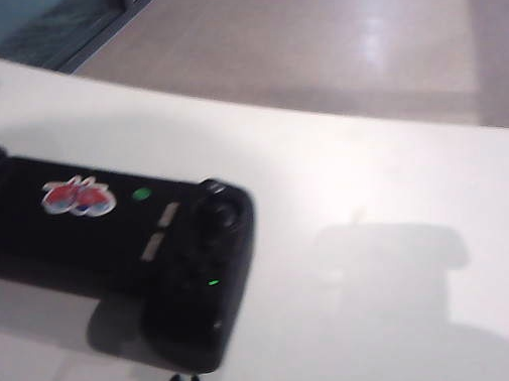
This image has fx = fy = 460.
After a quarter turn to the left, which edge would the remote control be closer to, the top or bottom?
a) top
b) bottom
b)
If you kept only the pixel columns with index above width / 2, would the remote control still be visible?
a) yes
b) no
b)
